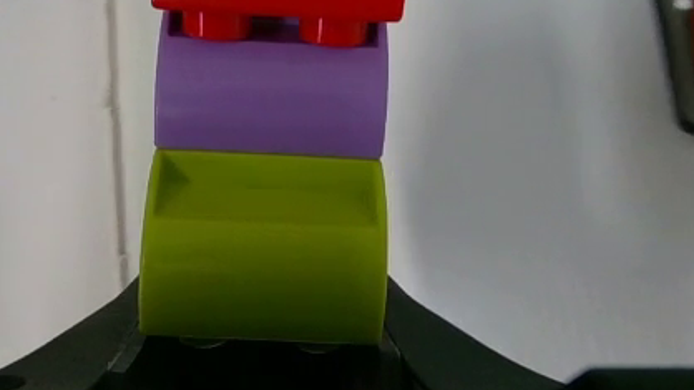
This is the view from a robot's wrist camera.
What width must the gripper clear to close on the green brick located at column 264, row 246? 3.2 cm.
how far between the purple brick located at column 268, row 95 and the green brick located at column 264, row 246 2.0 cm.
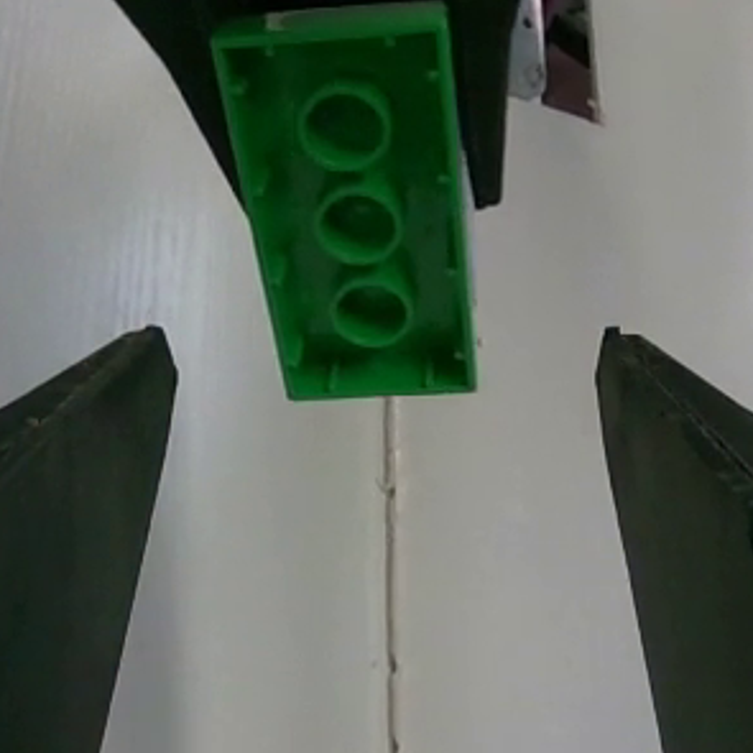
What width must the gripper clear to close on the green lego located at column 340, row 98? 3.3 cm.
